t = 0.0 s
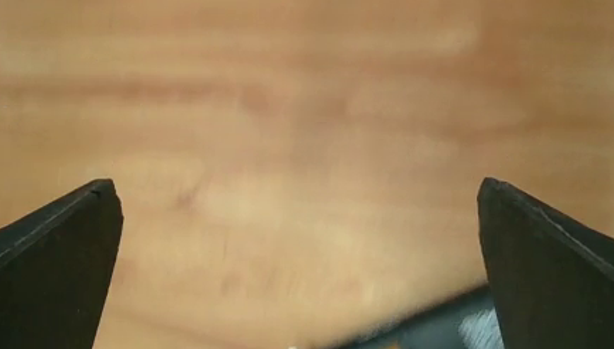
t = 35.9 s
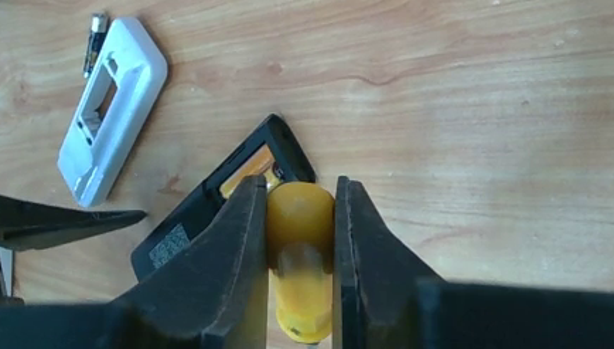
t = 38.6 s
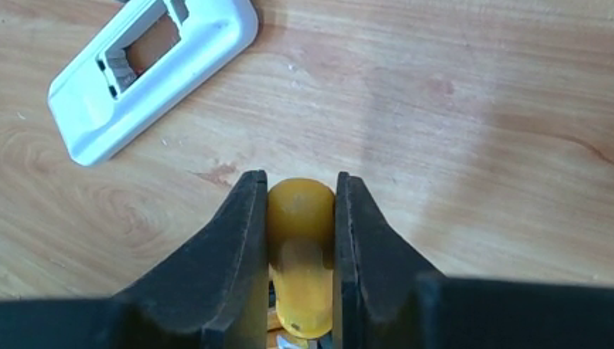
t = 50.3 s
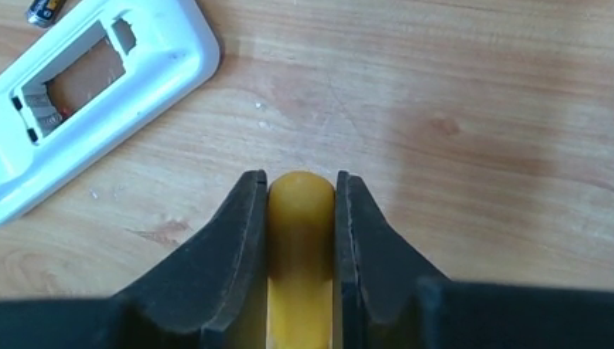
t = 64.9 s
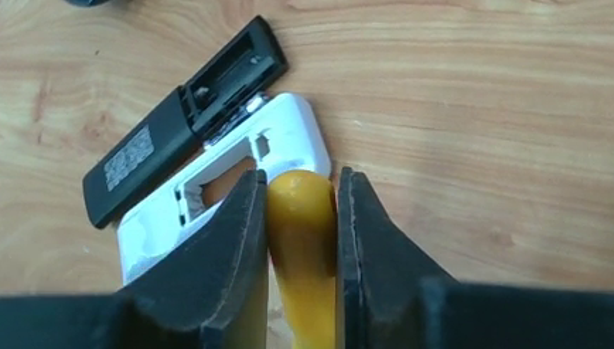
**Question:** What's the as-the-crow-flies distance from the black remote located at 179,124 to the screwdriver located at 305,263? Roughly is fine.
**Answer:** Roughly 206 mm

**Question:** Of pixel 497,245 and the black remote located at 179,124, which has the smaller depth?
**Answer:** Pixel 497,245

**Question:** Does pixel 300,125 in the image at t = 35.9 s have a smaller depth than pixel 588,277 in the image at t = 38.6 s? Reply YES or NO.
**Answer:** NO

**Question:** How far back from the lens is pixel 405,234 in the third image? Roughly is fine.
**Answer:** Roughly 232 mm

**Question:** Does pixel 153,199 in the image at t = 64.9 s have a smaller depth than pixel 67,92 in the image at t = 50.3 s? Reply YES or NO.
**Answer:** NO

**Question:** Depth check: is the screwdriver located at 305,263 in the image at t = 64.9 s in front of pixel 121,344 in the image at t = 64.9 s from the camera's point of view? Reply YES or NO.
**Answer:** NO

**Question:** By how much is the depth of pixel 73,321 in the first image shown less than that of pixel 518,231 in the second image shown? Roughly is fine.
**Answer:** 106 mm

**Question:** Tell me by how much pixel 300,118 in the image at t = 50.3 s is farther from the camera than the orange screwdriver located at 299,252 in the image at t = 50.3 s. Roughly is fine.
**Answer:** Roughly 72 mm

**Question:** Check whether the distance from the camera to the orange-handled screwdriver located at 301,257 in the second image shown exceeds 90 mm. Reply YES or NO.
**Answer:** YES

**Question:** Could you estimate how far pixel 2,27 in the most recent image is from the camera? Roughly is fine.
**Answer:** Roughly 537 mm

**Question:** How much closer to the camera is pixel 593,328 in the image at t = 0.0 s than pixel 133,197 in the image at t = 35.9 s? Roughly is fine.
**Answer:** 299 mm

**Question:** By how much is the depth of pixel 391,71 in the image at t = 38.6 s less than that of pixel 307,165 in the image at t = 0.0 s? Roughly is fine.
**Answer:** 98 mm

